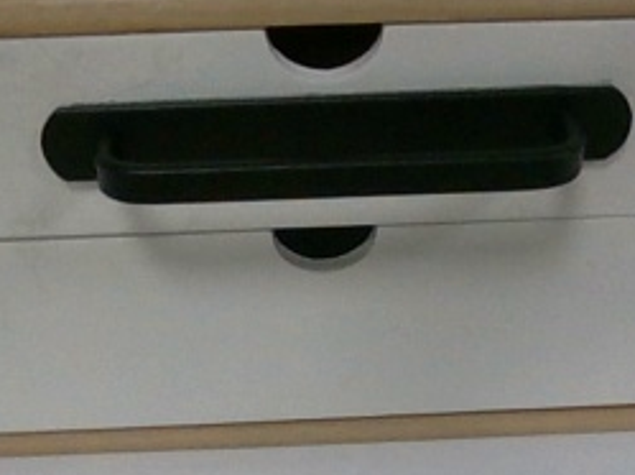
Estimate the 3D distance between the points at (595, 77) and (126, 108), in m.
0.163
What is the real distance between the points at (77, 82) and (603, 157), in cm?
18.3
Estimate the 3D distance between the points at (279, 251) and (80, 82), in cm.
10.0
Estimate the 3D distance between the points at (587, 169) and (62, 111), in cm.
18.1
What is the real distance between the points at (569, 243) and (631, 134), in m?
0.047
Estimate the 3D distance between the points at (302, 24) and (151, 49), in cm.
5.1
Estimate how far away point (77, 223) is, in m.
0.366
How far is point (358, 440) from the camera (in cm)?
43.9
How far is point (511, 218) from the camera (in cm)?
37.7
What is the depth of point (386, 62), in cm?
33.8
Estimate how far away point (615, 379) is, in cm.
39.7
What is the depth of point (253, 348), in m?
0.369
